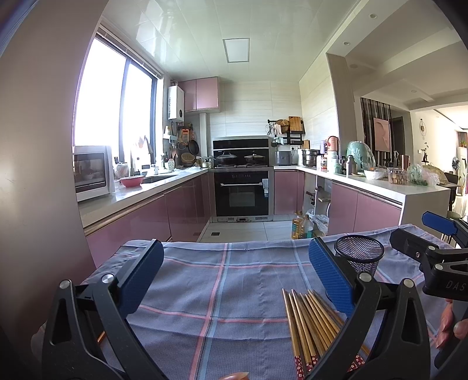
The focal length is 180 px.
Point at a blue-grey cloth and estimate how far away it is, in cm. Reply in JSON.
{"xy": [210, 317], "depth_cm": 21.9}
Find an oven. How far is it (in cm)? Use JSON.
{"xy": [242, 191], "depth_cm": 249.0}
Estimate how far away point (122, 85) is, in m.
1.373
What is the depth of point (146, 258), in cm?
8.6
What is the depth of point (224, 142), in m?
2.808
